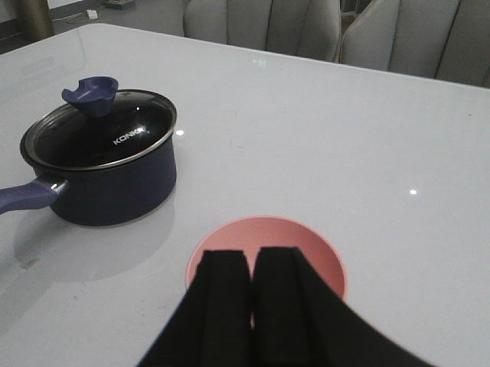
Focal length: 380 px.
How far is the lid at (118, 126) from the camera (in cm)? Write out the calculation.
Real span ≈ 17.2 cm
Edge pixels: (25, 152), (175, 112)
Span in pixels = √((175 - 25)² + (152 - 112)²) = 155 px
Depth = focal length · real span / span in pixels = 380 · 17.2 / 155 = 42.2 cm
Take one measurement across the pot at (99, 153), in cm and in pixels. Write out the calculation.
Real span ≈ 17.3 cm
Edge pixels: (82, 224), (103, 77)
Span in pixels = √((103 - 82)² + (224 - 77)²) = 148 px
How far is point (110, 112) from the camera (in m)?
0.452
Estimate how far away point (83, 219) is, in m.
0.429
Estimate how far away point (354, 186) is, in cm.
50.2
